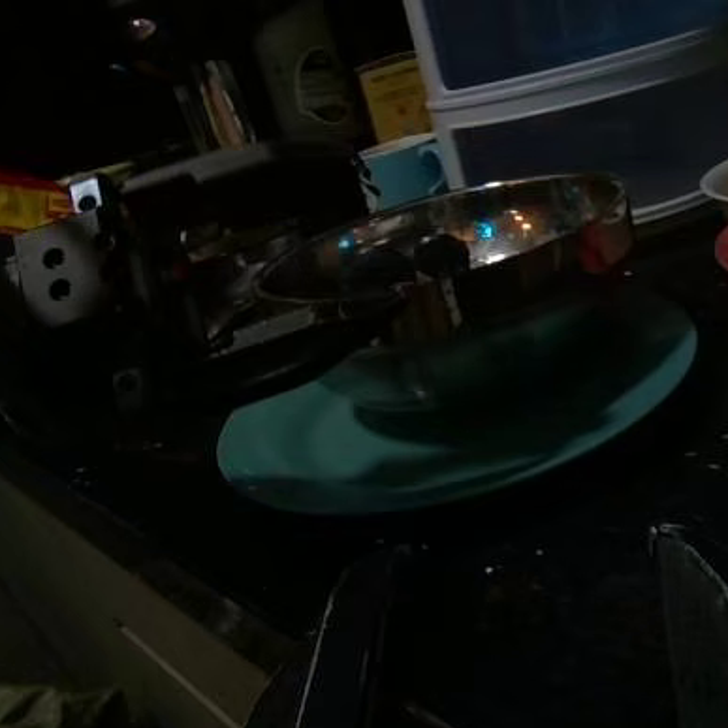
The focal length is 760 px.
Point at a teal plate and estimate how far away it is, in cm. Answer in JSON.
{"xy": [300, 450], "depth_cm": 32.6}
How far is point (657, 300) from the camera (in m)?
0.349
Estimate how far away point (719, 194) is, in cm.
36.8
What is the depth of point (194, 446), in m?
0.372
